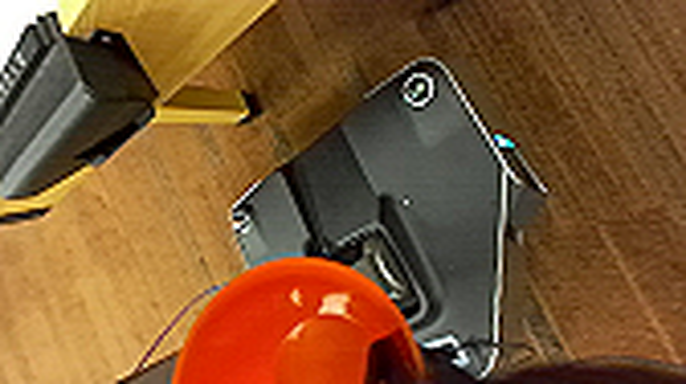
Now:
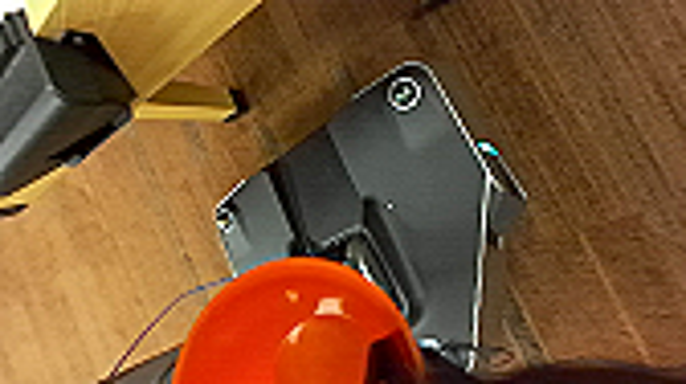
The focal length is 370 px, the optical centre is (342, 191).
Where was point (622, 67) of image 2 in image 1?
[641, 57]
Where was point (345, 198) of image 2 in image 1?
[361, 196]
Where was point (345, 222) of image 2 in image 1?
[361, 221]
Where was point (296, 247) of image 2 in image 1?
[312, 247]
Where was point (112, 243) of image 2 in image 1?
[128, 248]
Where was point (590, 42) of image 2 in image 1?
[606, 33]
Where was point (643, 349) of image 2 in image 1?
[669, 345]
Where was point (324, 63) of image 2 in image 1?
[336, 64]
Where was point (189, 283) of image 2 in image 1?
[205, 287]
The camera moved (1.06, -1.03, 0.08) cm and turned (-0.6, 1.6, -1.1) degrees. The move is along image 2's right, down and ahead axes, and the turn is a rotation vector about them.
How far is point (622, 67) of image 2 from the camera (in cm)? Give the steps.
In image 1: (641, 57)
Lens distortion: small
Without the rotation = (641, 57) rotated by (0.6, -1.6, 1.1) degrees = (628, 61)
Disparity in x = 628 − 622 = 6 px, too small to triangulate
Estimated depth ≈ 71.0 cm
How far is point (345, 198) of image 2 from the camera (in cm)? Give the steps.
In image 1: (361, 196)
Lens distortion: small
Without the rotation = (361, 196) rotated by (0.6, -1.6, 1.1) degrees = (351, 192)
Disparity in x = 351 − 345 = 6 px, too small to triangulate
Estimated depth ≈ 75.9 cm
